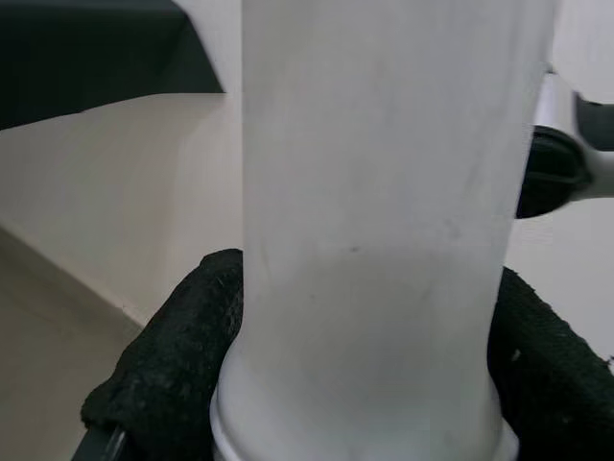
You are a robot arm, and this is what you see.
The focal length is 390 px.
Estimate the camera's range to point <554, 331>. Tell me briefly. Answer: About 2.5 inches.
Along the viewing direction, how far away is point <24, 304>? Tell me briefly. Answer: I'd say 31.3 inches.
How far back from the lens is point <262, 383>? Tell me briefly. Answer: Roughly 2.4 inches.
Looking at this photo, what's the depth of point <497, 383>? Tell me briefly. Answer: Estimated at 2.7 inches.
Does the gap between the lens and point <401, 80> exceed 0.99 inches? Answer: Yep.
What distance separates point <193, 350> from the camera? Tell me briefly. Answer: Maybe 2.4 inches.
